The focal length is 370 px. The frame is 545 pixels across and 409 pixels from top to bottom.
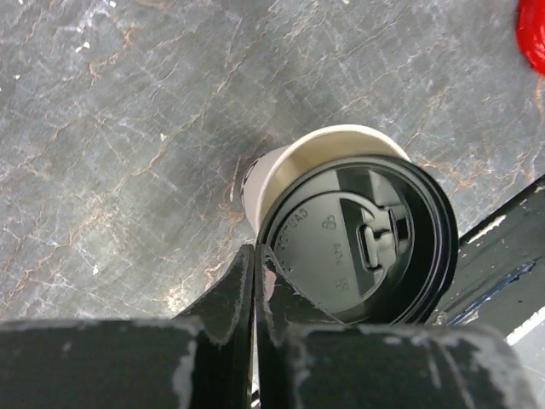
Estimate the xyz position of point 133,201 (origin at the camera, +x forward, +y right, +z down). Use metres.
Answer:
(0.256, -0.098, -0.002)

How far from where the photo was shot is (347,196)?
0.16m

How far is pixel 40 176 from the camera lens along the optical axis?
0.24 metres

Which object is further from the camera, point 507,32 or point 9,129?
point 507,32

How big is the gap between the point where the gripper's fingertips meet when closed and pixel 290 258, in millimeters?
17

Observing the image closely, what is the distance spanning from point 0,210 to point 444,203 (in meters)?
0.26

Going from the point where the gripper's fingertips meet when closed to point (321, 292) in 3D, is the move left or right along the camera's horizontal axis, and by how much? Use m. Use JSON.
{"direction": "right", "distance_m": 0.029}

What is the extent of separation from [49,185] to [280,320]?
22.7 centimetres

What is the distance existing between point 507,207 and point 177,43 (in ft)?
1.06

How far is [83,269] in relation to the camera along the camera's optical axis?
25.4 cm

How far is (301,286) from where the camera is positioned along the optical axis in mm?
160

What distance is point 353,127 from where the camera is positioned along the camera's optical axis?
176 millimetres

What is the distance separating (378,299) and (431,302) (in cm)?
2.3

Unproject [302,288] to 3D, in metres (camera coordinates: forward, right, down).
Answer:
(0.160, 0.013, 0.036)

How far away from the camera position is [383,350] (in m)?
0.03

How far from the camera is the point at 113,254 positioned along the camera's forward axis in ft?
0.85

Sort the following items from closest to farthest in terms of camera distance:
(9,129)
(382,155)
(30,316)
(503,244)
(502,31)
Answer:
1. (382,155)
2. (9,129)
3. (30,316)
4. (502,31)
5. (503,244)

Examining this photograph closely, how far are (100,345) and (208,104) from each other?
0.24 meters

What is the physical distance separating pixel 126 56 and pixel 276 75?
0.10m

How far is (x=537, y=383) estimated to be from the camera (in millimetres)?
394

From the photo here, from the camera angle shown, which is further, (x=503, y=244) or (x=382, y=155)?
(x=503, y=244)

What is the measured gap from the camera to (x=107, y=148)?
24.6 cm

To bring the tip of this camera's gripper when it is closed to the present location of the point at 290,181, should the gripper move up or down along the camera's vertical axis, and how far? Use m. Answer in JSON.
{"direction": "up", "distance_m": 0.028}

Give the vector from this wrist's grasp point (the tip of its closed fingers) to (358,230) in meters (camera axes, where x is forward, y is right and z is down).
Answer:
(0.014, 0.045, -0.008)

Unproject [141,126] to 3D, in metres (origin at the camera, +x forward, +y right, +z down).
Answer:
(0.250, -0.090, -0.054)

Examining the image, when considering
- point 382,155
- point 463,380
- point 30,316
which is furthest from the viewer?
point 30,316

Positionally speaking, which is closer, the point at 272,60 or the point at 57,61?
the point at 57,61
